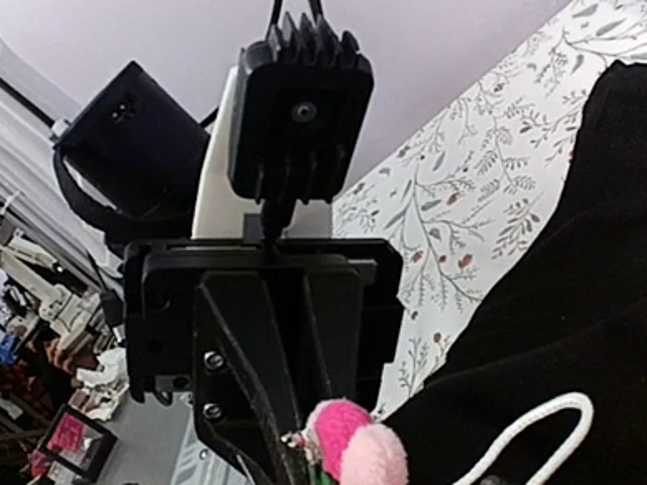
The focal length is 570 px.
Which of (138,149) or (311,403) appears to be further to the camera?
(138,149)

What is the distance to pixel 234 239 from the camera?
20.1cm

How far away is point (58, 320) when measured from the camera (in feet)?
4.260

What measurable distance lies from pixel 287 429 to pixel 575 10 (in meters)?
0.505

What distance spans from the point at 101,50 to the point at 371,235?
391 millimetres

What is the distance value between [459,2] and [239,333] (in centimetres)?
51.8

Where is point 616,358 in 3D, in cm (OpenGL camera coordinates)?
(11.4, -4.6, -19.7)

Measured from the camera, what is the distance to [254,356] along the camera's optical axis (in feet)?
0.503

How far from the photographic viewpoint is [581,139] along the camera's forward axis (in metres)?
0.291

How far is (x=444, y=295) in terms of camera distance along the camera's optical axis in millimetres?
362

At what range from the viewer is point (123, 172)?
0.233 meters

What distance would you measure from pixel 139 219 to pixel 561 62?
37.5 cm

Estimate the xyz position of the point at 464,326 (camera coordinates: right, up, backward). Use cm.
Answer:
(8.3, -5.0, -32.6)

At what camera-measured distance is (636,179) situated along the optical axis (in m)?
0.253

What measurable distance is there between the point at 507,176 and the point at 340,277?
256mm

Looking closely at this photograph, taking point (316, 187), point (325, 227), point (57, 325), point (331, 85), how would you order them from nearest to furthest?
point (331, 85) → point (316, 187) → point (325, 227) → point (57, 325)

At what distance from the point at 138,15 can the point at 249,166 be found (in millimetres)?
521

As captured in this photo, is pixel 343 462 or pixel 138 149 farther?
pixel 138 149

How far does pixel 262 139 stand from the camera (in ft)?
0.509

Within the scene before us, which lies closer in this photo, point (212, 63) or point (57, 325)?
point (212, 63)

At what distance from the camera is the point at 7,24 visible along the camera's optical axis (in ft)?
1.936

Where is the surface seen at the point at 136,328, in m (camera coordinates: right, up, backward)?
(-0.063, -0.030, -0.183)

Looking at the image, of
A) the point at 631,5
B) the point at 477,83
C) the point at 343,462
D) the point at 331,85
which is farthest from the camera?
the point at 477,83
